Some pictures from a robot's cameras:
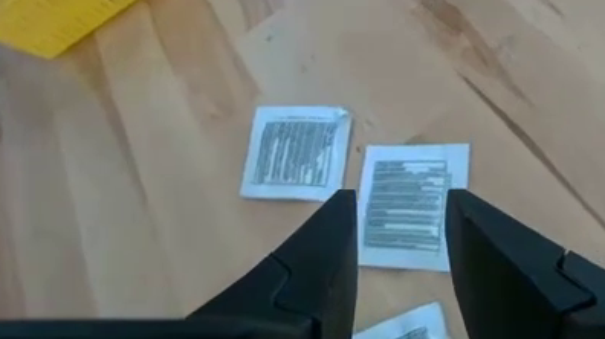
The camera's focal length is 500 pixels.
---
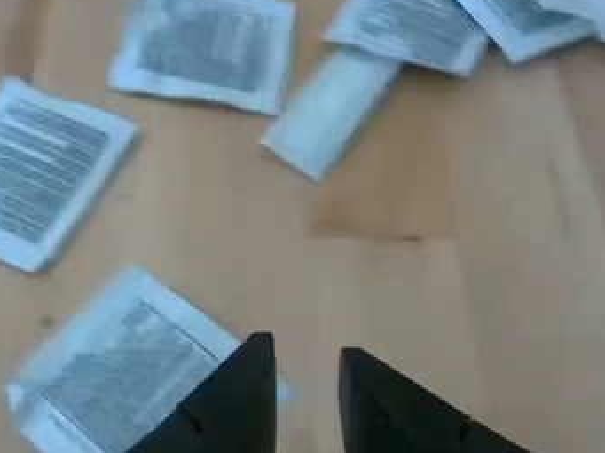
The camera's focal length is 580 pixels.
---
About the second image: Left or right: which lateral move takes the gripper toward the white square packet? left
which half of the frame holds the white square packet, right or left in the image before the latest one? right
